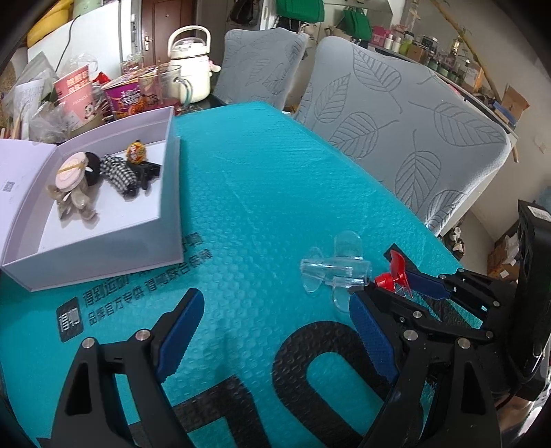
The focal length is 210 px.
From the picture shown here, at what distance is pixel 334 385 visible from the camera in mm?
121

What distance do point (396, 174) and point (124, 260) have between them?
0.419 meters

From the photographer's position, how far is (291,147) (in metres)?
0.277

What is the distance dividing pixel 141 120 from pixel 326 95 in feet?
1.168

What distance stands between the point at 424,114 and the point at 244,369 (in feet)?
1.498

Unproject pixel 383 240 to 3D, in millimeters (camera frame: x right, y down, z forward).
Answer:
(116, 7, 204)

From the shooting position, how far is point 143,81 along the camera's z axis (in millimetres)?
240

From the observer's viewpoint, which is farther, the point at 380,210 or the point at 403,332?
the point at 380,210

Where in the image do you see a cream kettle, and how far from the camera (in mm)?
[189,69], 313 mm

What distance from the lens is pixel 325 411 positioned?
0.108 metres

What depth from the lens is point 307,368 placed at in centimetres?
12.9

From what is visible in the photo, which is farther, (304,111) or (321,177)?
(304,111)

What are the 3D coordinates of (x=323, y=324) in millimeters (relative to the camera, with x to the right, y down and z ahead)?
(38, 71, 150)

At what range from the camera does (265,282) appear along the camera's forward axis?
166 mm

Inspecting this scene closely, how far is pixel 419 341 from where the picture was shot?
0.204 feet

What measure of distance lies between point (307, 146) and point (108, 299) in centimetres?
30.1

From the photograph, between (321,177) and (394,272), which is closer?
(394,272)

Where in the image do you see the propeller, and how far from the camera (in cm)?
[396,272], 15.6 cm

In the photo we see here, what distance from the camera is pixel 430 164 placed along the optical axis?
28.5 cm
